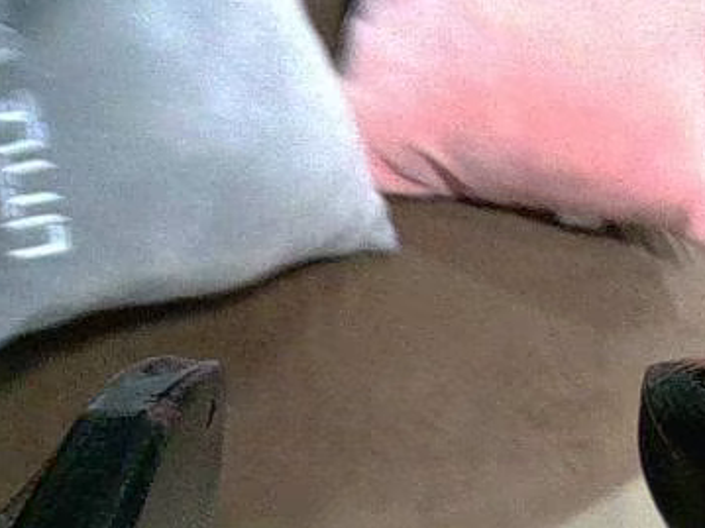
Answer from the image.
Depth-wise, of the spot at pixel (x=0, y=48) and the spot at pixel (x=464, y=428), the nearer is the spot at pixel (x=0, y=48).
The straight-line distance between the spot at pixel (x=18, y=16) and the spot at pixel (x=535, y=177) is 12.1 inches.
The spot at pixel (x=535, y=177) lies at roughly 20.1 inches from the camera.
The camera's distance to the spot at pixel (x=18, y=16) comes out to 14.1 inches.
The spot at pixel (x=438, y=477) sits 18.1 inches from the camera.
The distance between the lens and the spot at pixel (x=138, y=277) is 15.4 inches.
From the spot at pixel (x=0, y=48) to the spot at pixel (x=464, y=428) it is 12.3 inches.
